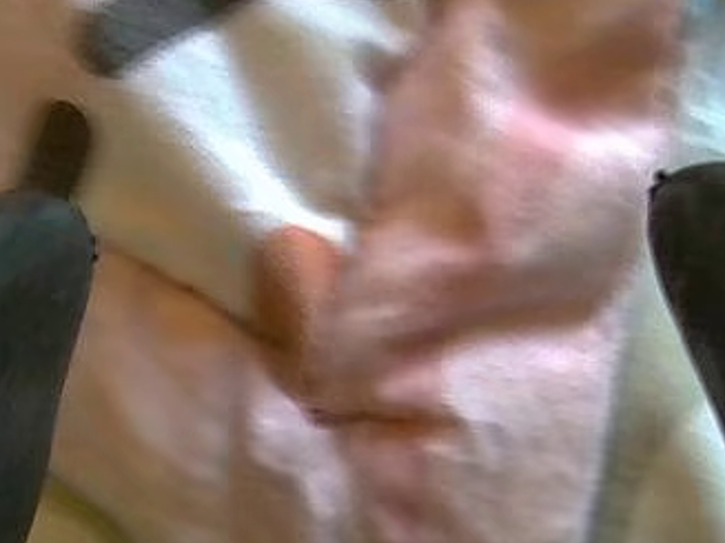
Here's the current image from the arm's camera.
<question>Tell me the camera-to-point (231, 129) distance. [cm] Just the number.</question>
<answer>13.0</answer>
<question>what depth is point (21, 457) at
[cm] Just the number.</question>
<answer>7.8</answer>
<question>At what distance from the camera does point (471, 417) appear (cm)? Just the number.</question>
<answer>12.9</answer>
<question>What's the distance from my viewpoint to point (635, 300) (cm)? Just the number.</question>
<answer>14.6</answer>
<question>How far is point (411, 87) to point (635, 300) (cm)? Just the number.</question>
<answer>5.2</answer>
